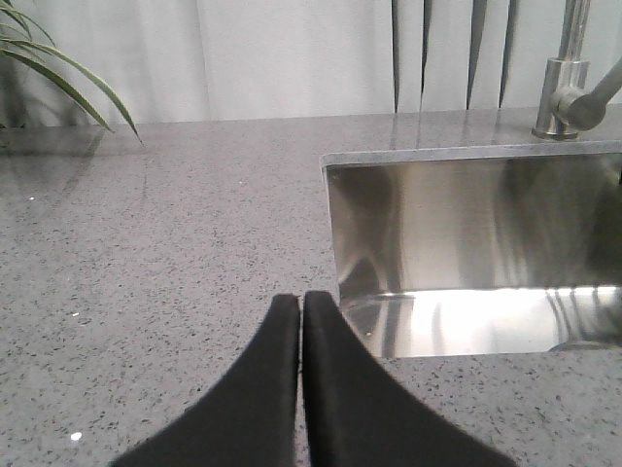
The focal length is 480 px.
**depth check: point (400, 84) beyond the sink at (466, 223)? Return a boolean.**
True

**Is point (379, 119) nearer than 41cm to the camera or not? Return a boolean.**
False

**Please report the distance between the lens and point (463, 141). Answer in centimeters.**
59.5cm.

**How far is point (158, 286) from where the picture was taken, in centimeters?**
About 32.3cm.

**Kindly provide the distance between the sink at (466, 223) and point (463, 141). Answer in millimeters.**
Roughly 103mm in a straight line.

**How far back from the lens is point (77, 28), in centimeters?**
Roughly 66.9cm from the viewpoint.

